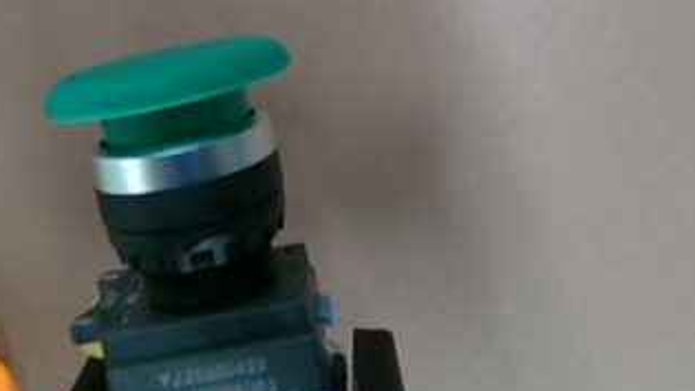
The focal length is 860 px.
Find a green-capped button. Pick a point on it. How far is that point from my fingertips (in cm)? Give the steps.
Where the fingertips would meet: at (253, 381), depth ≈ 16.4 cm
Green-capped button: at (164, 98), depth ≈ 13.1 cm
Forward = object depth - fingertip depth = 13.1 - 16.4 = -3.3 cm
Right of the fingertips ≈ -1.1 cm
Down from the fingertips ≈ -5.5 cm
Distance = sqrt(forward^2 + right^2 + down^2) = sqrt((-3.3)^2 + (-1.1)^2 + (-5.5)^2) = 6.5 cm
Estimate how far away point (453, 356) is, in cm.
23.8
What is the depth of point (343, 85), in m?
0.227
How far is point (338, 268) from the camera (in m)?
0.235
